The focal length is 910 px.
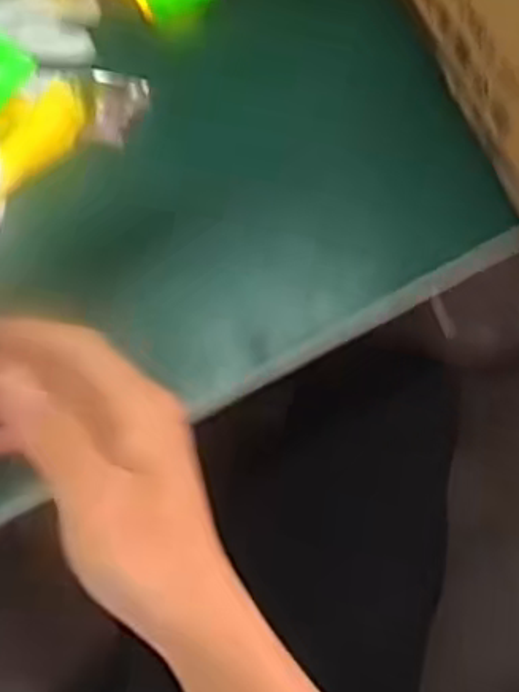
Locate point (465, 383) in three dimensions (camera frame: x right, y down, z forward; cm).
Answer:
(29.1, 4.7, 131.8)

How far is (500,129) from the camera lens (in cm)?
48.6

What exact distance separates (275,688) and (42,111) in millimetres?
240

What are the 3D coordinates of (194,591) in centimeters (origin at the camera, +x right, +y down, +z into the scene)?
(-2.6, 9.3, 37.7)

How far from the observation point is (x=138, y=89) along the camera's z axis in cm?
36.0

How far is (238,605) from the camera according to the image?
1.268ft

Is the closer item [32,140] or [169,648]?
[32,140]

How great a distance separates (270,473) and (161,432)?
1.335 ft

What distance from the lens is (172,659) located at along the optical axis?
0.38 meters

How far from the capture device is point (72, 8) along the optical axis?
20.41 inches

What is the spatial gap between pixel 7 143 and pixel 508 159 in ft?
0.94

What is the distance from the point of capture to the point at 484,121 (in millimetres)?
497

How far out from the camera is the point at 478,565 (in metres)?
1.25

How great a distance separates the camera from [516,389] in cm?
126.1

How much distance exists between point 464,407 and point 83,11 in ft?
3.02

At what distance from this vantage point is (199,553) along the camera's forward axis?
0.38 m

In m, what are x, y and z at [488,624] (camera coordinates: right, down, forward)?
(0.284, 0.338, 1.216)

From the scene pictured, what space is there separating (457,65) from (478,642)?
897 millimetres

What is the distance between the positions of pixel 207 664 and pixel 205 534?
0.156ft
